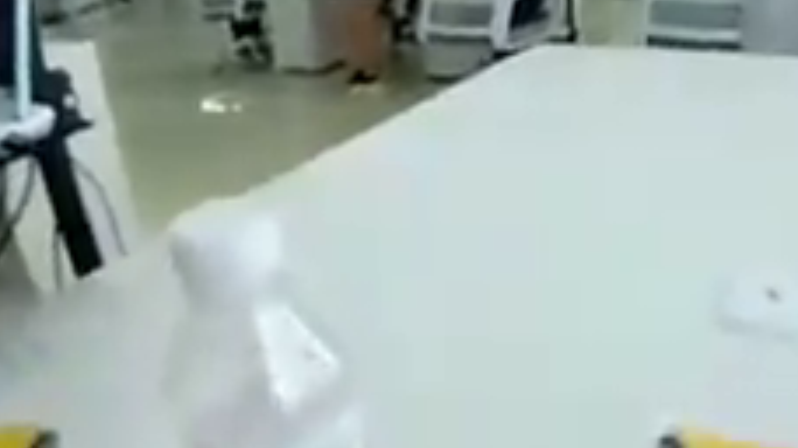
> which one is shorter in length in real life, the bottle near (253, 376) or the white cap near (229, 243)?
the white cap
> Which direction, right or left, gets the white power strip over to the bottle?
left
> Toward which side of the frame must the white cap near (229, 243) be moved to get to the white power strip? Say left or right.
right
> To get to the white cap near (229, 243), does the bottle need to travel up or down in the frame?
up
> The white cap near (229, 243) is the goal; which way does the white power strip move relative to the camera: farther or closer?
closer
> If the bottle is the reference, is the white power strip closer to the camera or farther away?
farther
